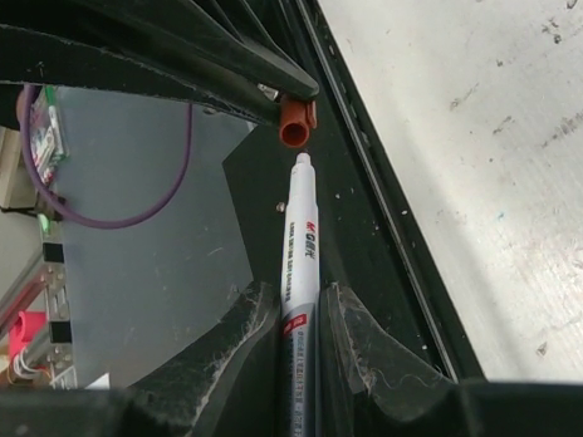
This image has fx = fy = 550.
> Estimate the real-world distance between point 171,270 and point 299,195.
Roughly 423mm in a straight line.
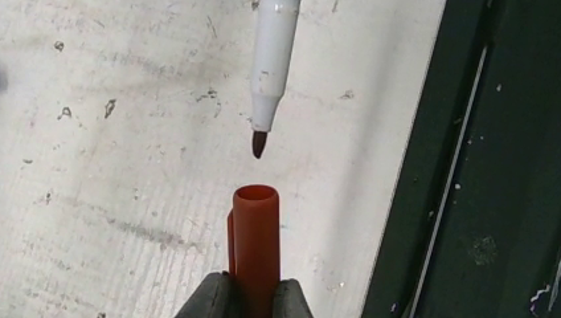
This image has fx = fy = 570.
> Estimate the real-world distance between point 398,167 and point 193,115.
Roughly 111mm in a straight line.
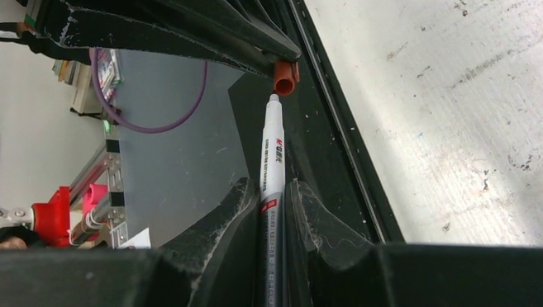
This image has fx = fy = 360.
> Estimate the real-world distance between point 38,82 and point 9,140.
Roughly 479mm in a straight line.
